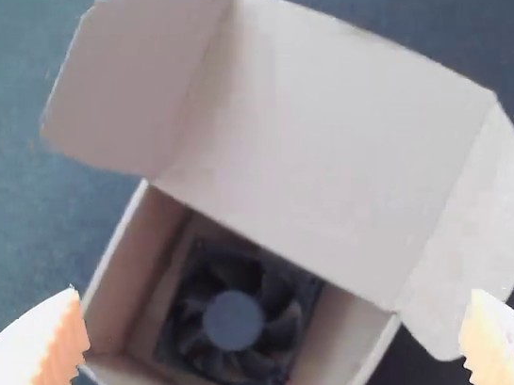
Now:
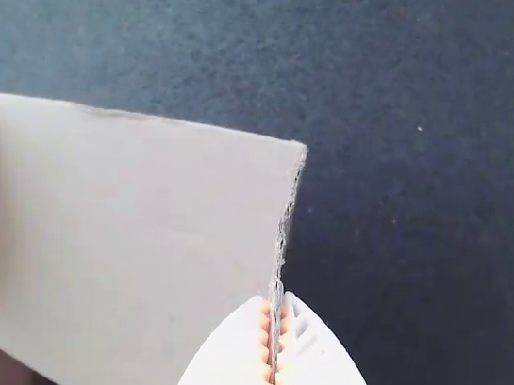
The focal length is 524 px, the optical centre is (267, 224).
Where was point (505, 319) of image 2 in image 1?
out of view
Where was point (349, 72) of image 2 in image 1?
[468, 65]
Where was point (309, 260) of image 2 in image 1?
hidden
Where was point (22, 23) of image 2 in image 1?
out of view
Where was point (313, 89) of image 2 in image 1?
hidden
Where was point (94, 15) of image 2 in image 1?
out of view
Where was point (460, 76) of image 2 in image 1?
out of view
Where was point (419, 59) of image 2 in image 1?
out of view
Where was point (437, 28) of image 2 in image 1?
out of view
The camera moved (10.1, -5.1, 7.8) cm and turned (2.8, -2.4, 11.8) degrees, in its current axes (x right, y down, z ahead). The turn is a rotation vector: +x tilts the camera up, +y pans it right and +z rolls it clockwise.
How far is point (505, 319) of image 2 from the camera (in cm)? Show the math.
Match in image 1: out of view, so can't triangulate
Depth ≈ 25.0 cm
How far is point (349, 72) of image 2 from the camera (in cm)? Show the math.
Match in image 1: (468, 65)
Lens distortion: too large to triangulate
Depth ≈ 29.5 cm
